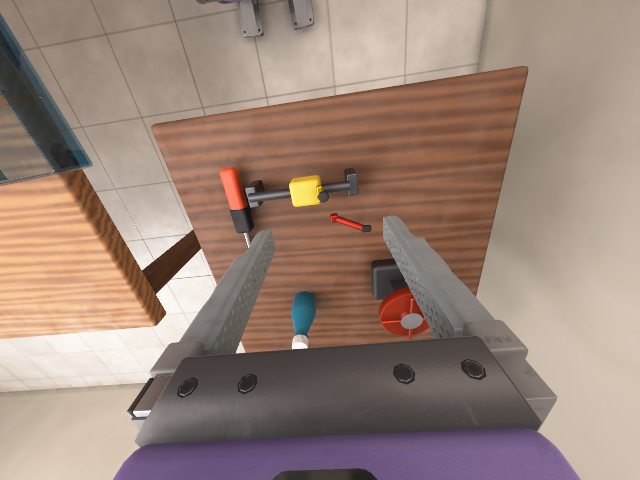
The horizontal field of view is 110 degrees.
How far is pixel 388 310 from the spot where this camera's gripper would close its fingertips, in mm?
272

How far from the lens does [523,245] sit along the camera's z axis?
81.1cm

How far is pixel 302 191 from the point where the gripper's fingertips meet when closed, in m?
0.20

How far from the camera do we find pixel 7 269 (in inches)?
20.23

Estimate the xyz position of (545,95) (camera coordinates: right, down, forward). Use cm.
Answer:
(66.9, -42.9, 67.2)

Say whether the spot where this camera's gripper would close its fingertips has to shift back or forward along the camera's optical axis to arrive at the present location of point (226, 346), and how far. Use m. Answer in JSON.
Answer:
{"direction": "back", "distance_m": 0.080}

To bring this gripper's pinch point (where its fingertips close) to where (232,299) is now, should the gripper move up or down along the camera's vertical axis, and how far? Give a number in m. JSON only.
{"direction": "down", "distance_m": 0.031}

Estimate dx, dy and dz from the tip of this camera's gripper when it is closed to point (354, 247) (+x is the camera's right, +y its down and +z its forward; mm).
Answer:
(66, 20, 304)

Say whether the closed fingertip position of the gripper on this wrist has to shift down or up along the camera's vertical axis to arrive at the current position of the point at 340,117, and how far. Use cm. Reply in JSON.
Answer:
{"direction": "up", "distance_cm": 19.2}

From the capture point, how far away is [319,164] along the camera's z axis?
1.304 feet

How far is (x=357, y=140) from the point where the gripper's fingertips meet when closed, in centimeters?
27.2

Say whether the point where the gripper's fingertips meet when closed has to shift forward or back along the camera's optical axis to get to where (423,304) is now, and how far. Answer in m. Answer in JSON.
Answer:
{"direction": "back", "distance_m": 0.070}

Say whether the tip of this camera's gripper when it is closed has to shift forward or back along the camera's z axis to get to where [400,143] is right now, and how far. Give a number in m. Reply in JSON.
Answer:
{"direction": "forward", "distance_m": 0.212}

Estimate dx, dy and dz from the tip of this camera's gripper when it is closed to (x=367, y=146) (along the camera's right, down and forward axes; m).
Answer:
(0.075, -0.153, 0.215)

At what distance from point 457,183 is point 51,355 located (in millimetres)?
3027

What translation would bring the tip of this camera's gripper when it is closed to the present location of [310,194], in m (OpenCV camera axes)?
(-0.020, -0.065, 0.182)

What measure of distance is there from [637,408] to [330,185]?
2.938 ft

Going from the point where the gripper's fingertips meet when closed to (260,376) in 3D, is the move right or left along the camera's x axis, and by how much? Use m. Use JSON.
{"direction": "left", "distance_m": 0.020}

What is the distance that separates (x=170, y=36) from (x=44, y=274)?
38.84 inches

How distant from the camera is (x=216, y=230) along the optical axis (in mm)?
460
